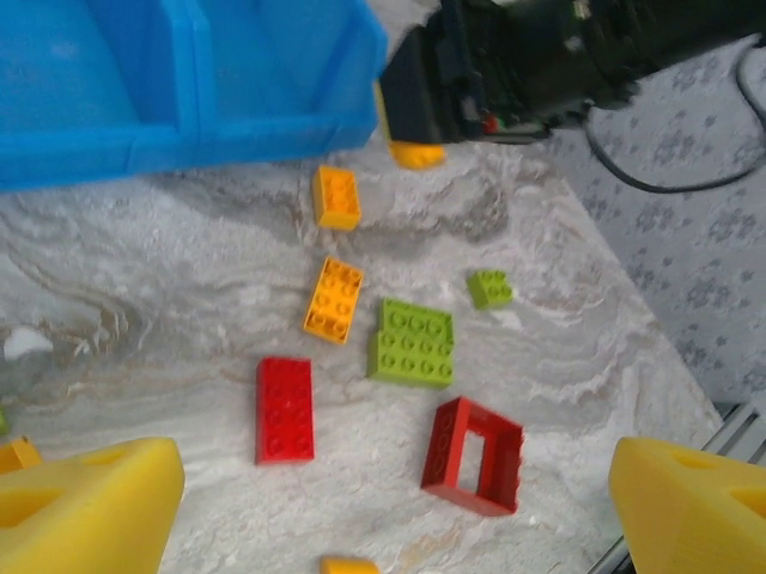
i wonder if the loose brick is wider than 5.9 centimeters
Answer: No.
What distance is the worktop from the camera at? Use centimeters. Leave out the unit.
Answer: 31
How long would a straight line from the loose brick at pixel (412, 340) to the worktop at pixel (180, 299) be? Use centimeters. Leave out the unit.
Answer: 16
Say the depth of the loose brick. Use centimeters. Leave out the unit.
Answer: 35
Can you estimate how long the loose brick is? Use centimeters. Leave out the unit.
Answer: 6
